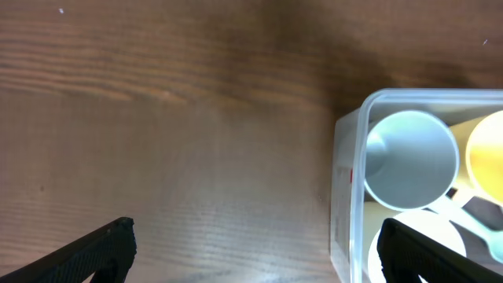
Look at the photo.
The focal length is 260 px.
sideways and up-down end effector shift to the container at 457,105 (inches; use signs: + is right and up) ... (+6.0, +0.5)
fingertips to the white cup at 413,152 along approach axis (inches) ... 5.1
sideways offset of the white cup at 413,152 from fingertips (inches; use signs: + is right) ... +5.5
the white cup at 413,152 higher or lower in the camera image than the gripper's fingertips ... higher
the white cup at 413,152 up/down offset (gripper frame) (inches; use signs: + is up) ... -1.4
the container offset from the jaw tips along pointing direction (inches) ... 4.5
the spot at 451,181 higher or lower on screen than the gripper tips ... higher
